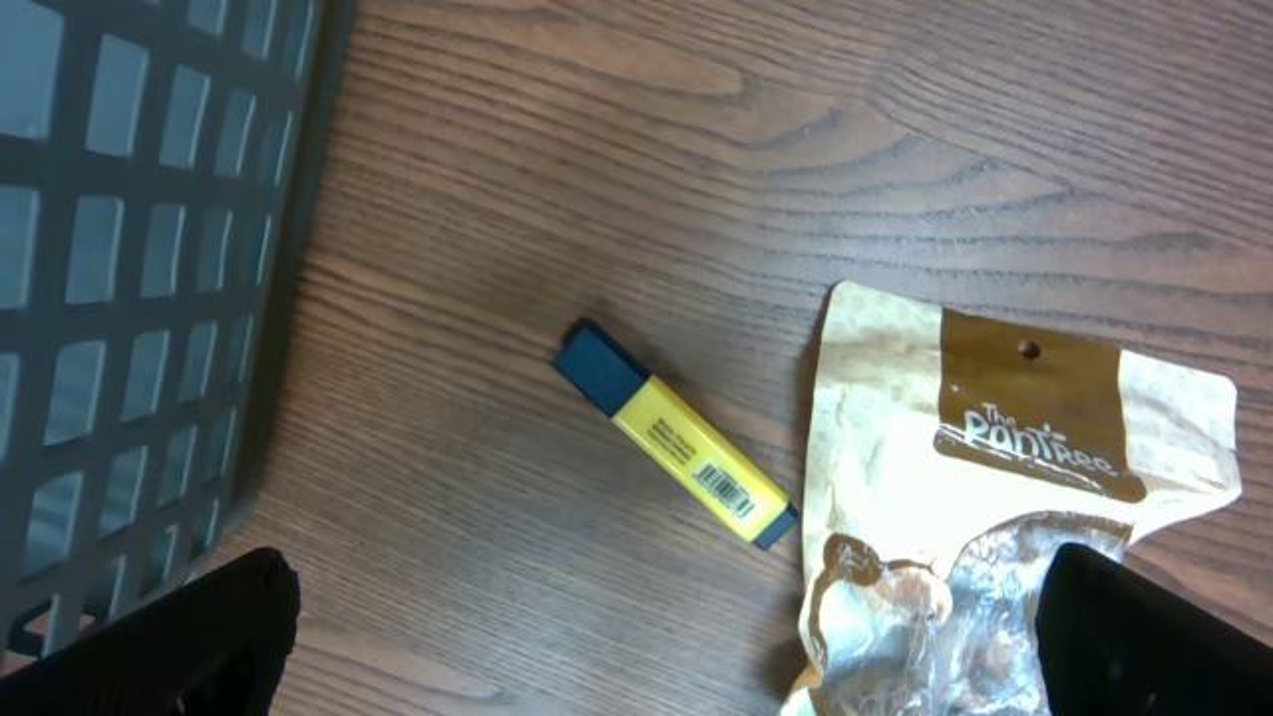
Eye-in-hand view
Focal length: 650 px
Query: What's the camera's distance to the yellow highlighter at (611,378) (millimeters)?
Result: 251mm.
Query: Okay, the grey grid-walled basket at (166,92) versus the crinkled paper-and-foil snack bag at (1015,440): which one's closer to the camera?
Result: The grey grid-walled basket.
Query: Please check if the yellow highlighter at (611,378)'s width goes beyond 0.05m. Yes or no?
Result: No.
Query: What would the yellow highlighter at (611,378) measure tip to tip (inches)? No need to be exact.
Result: 4in.
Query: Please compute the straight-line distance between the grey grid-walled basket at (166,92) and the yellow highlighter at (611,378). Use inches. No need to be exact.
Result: 6in.
